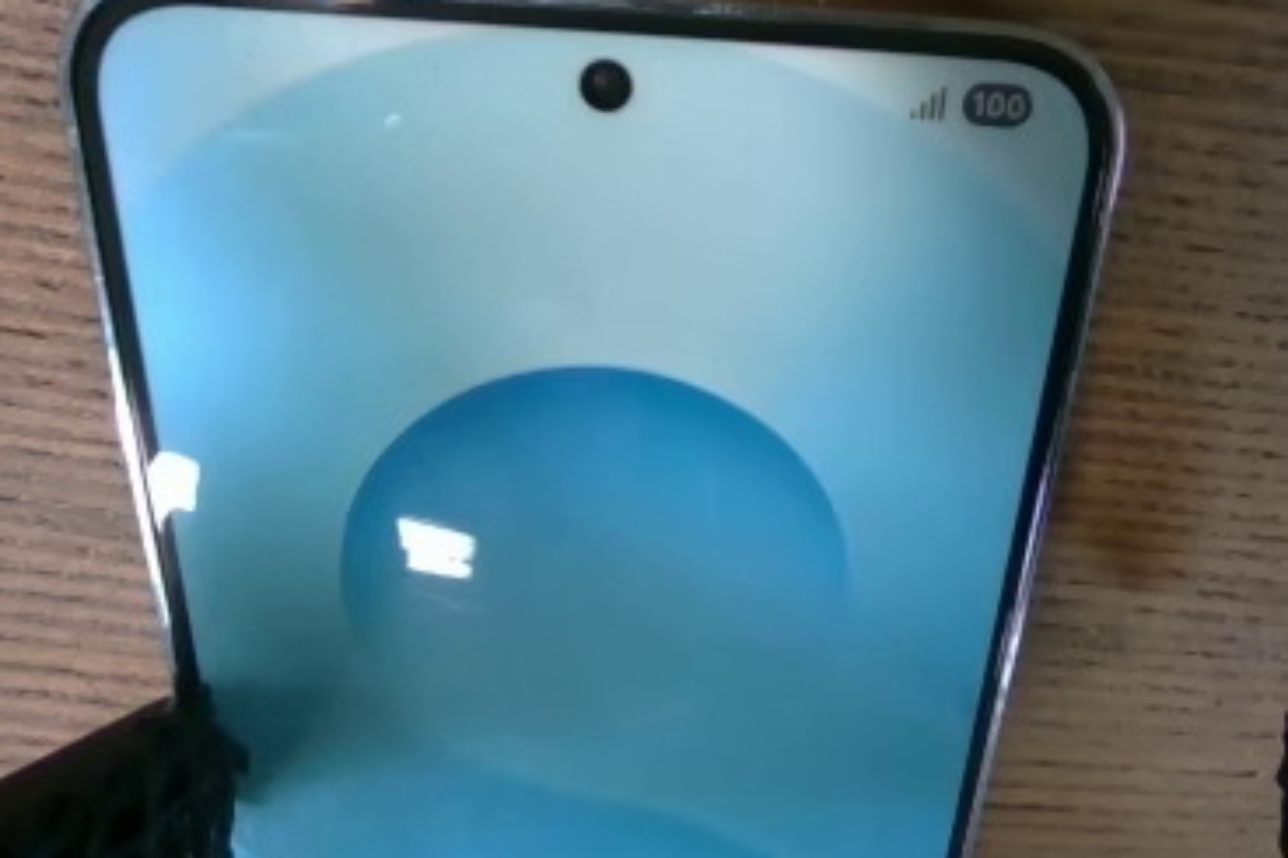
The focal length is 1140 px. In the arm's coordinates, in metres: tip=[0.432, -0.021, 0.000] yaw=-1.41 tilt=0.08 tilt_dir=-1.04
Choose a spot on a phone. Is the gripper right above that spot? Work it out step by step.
Phone: at (603, 274)
Where the gripper would land: (764, 697)
Offset right in the image ≈ -0.012 m
Offset up in the image ≈ 0.039 m
Image right, in the arm's axes = (cos(yaw), sin(yaw)) = (cos(-1.41), sin(-1.41)) = (0.160, -0.987)
Image up, in the arm's axes = (-sin(yaw), cos(yaw)) = (0.987, 0.160)
Move = offset right × image right + offset up × image up = -0.012 × (0.160, -0.987) + 0.039 × (0.987, 0.160) = (0.037, 0.018) m
Goal = tip + move = (0.432, -0.021) + (0.037, 0.018) = (0.469, -0.003) m
Distance to move = √(0.037² + 0.018²) = 0.041 m
Lined up (within 0.02 m)? 0.041 ≥ 0.02, so no
